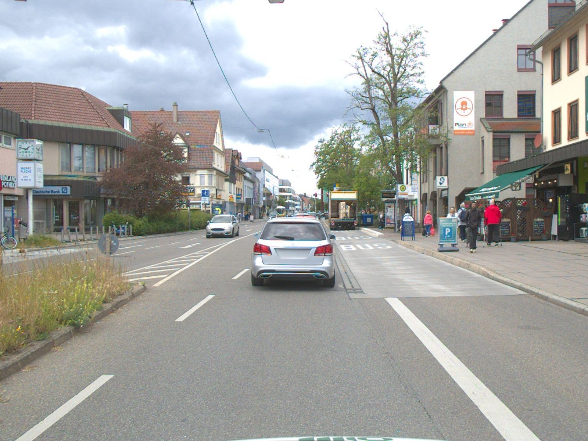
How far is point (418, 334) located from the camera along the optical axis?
771 centimetres

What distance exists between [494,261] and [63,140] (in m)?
39.9

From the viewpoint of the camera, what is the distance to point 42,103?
48349mm

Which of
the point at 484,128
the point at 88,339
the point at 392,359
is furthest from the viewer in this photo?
the point at 484,128

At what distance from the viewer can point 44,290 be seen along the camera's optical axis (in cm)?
811

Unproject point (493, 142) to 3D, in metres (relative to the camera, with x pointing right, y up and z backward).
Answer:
(14.08, 5.23, -41.33)

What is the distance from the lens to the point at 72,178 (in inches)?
1813

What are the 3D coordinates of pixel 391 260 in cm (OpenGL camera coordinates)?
(325, -127, -1968)

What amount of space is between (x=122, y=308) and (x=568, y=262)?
1144 centimetres

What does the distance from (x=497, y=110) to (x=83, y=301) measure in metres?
43.4

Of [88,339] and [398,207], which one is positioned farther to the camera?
[398,207]

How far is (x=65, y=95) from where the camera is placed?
166ft

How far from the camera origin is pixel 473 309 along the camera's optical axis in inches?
383

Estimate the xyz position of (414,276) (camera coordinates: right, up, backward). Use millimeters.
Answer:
(3059, -1345, -14927)

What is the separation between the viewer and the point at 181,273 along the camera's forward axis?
50.0ft

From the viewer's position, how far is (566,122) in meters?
28.4

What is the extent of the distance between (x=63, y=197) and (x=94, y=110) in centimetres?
907

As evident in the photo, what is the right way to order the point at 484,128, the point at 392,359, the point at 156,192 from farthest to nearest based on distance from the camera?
1. the point at 156,192
2. the point at 484,128
3. the point at 392,359

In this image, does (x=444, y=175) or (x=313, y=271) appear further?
(x=444, y=175)

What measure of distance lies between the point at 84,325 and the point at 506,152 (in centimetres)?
3819

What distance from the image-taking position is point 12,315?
6.61 metres

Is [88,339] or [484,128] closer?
[88,339]

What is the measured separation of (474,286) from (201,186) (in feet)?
225
